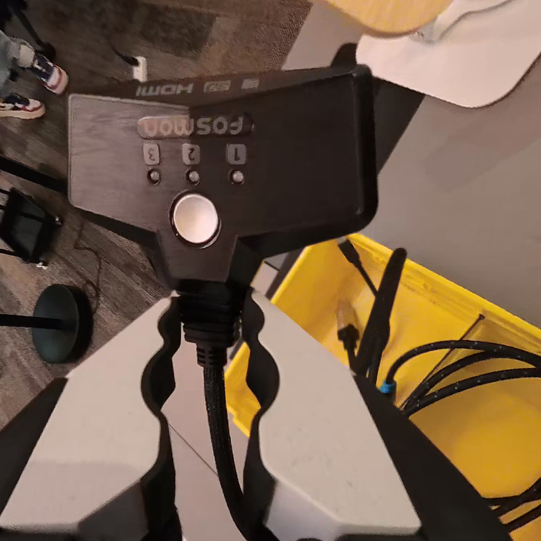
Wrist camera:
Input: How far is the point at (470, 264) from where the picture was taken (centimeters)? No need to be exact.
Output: 41 centimeters
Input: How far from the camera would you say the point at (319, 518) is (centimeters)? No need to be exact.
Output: 6 centimeters
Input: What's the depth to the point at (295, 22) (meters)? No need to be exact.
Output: 1.44 meters
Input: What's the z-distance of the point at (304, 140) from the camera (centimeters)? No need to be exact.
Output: 12 centimeters
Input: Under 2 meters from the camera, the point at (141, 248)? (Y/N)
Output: Y
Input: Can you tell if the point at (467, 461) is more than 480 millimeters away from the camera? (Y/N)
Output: N
